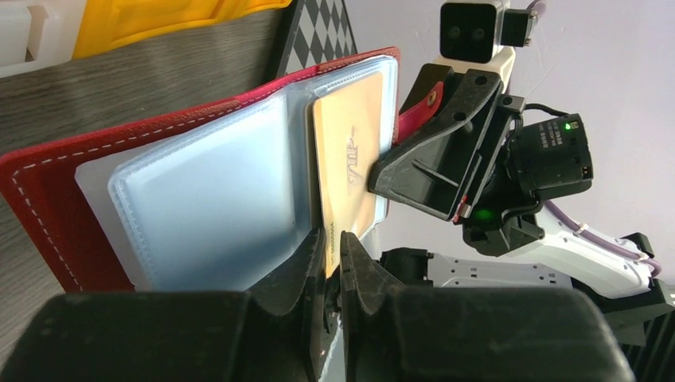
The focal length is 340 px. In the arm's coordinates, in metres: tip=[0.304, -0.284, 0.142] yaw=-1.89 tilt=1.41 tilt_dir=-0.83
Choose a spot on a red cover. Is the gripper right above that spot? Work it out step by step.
Red cover: pixel (40, 191)
Spot straight below the gripper: (111, 237)
Offset right in the picture ≈ -0.091 m
Offset up in the picture ≈ 0.006 m
Picture right, in the arm's axes = (cos(yaw), sin(yaw)) = (cos(-1.89), sin(-1.89)) = (-0.314, -0.949)
Picture up, in the arm's axes = (-sin(yaw), cos(yaw)) = (0.949, -0.314)
Move = offset right * picture right + offset up * picture up = -0.091 * (-0.314, -0.949) + 0.006 * (0.949, -0.314) = (0.034, 0.084) m
Goal = tip + move = (0.304, -0.284) + (0.034, 0.084) = (0.338, -0.200) m
Distance to move = sqrt(0.034^2 + 0.084^2) = 0.091 m
Lined up (within 0.02 m)? 0.091 >= 0.02, so no
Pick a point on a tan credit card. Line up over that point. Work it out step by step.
Tan credit card: pixel (348, 111)
Spot straight below the gripper: (111, 237)
Offset right in the picture ≈ -0.020 m (as if seen from straight overhead; perspective puts the point's pixel right of the landing spot)
Offset up in the picture ≈ 0.047 m
Picture right, in the arm's axes = (cos(yaw), sin(yaw)) = (cos(-1.89), sin(-1.89)) = (-0.314, -0.949)
Picture up, in the arm's axes = (-sin(yaw), cos(yaw)) = (0.949, -0.314)
Move = offset right * picture right + offset up * picture up = -0.020 * (-0.314, -0.949) + 0.047 * (0.949, -0.314) = (0.051, 0.004) m
Goal = tip + move = (0.304, -0.284) + (0.051, 0.004) = (0.355, -0.280) m
Distance to move = sqrt(0.051^2 + 0.004^2) = 0.051 m
Lined up before the move (within 0.02 m)? 0.051 >= 0.02, so no
